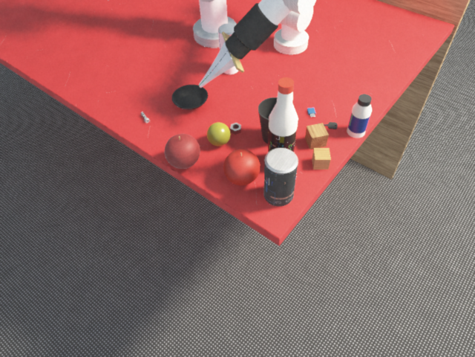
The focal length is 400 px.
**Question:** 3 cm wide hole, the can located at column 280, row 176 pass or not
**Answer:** no

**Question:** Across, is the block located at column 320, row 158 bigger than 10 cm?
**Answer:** no

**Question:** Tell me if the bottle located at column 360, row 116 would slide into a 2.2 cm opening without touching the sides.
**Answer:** no

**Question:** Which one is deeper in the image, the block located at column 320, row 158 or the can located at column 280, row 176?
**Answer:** the block

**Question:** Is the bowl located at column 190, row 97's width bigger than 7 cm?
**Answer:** yes

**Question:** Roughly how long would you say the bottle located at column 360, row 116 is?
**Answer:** about 11.0 cm

